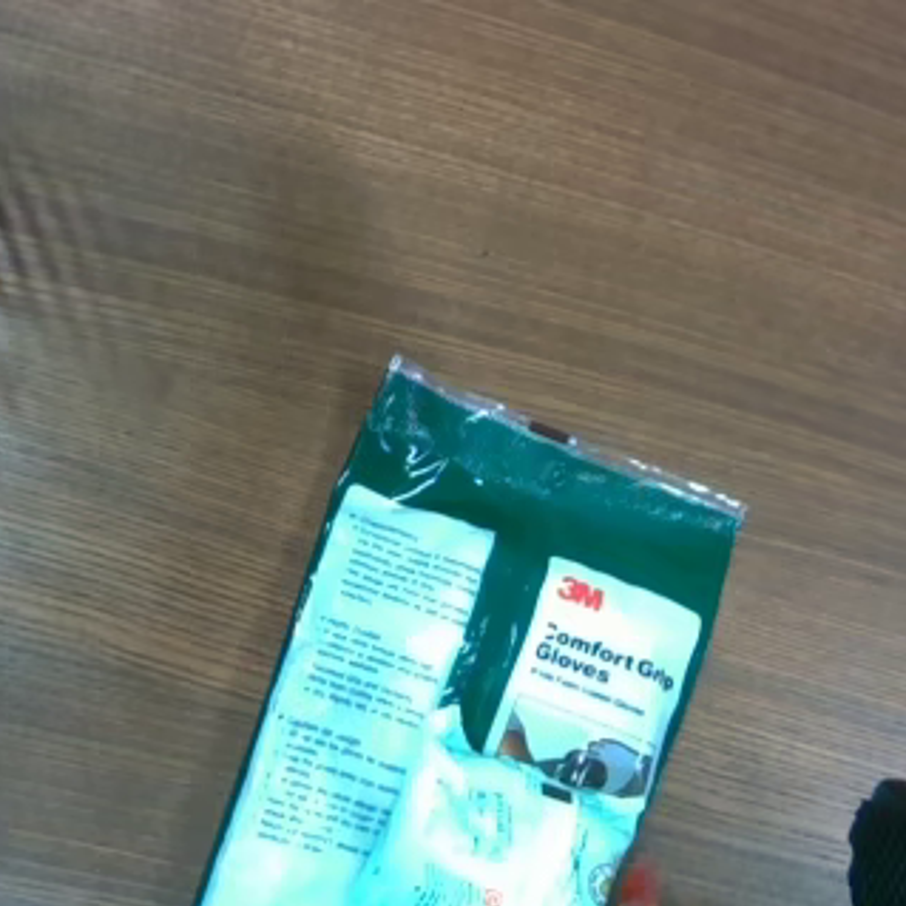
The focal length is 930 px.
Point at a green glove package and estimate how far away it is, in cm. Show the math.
Position in the image: (506, 606)
Endpoints: (274, 687), (640, 811)
Size in pixels = √((640 - 274)² + (811 - 687)²) = 386 px
Real size ≈ 12.4 cm
Distance from the camera = focal length · real size / size in pixels = 930 · 12.4 / 386 = 29.9 cm
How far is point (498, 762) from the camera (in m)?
0.27
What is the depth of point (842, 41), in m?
0.36
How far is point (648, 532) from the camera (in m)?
0.32
